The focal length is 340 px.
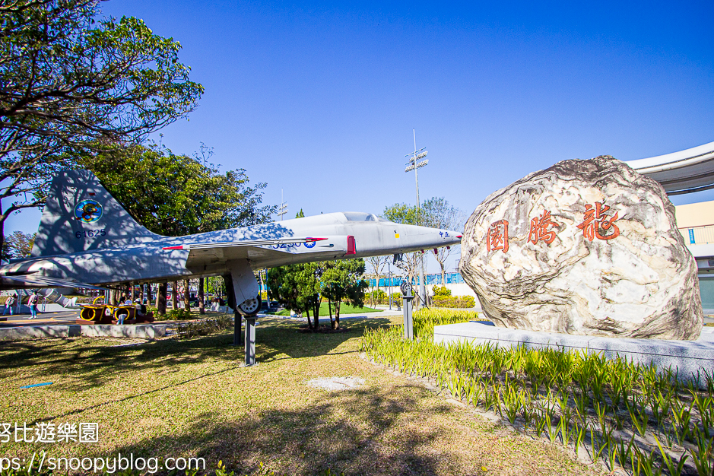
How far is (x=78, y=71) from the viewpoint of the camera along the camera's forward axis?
8004 millimetres

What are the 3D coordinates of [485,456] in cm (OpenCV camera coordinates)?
(137, 234, 369)

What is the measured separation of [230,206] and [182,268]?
550 inches

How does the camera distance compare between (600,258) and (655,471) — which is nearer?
(655,471)

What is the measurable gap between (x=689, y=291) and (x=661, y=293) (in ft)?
1.51

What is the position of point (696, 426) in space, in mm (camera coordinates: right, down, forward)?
(3258, 1814, 3369)

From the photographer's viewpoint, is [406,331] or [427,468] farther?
[406,331]

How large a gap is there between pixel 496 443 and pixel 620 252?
17.0 ft

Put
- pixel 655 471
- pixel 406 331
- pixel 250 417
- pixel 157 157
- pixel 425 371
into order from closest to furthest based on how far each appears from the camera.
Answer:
pixel 655 471 → pixel 250 417 → pixel 425 371 → pixel 406 331 → pixel 157 157

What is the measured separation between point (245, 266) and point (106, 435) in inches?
190

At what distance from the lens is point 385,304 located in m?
36.3

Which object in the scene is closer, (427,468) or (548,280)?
(427,468)

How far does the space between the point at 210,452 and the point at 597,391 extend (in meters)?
4.94

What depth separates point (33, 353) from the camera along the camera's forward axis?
33.7 ft

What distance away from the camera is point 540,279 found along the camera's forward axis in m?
7.74

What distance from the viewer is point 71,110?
890 centimetres

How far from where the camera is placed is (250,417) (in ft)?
15.9

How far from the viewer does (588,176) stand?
784 centimetres

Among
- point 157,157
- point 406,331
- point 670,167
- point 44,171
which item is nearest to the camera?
point 406,331

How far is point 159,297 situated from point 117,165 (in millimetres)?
12794

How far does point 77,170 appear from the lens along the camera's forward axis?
359 inches

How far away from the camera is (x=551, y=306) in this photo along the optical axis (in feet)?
25.5

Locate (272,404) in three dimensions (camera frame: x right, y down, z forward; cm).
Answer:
(-134, 264, 536)
